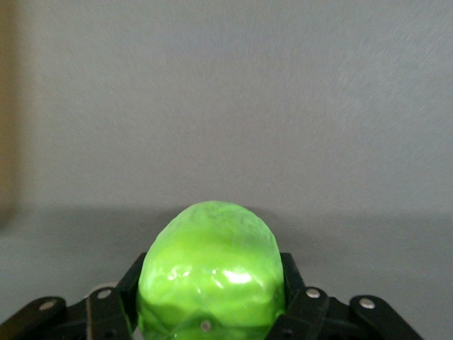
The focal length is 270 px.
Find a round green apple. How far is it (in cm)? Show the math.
Location: (211, 280)
Opposite edges: (141, 270), (282, 270)
Size in pixels = 282 − 141 = 141 px
Physical size ≈ 6.5 cm
Distance from the camera = focal length × physical size / size in pixels = 270 × 6.5 / 141 = 12.4 cm
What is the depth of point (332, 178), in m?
0.177
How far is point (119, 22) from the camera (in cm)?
17.4
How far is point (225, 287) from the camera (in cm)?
11.8
